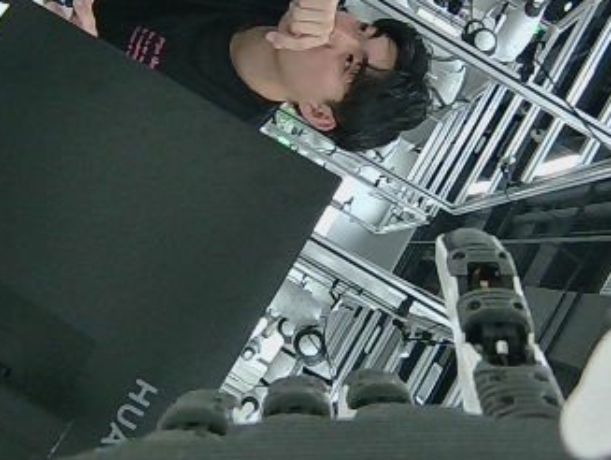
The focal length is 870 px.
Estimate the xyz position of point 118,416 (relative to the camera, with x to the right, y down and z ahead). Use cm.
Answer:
(-14.3, 14.3, 67.5)

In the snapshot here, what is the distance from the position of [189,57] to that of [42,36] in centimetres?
64.4

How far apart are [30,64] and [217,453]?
26.36 inches

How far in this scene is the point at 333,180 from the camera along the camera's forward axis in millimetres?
686

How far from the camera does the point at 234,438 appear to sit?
9.9cm

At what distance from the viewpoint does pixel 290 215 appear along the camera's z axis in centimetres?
68.4

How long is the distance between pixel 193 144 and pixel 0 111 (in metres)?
0.161

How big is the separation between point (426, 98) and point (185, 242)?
0.694 metres

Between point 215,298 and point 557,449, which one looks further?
point 215,298

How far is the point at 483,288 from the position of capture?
0.673 ft

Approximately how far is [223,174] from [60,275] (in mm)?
150

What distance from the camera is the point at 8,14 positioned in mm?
716

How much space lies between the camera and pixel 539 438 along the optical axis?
96mm

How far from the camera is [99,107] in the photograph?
701 mm

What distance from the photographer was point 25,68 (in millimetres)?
709

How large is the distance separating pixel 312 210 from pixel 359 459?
1.938 ft

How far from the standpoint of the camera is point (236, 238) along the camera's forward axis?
684mm

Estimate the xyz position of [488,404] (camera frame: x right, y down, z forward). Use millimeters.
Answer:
(37, 35, 177)

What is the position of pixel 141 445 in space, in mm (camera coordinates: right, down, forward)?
(-18, 24, 97)
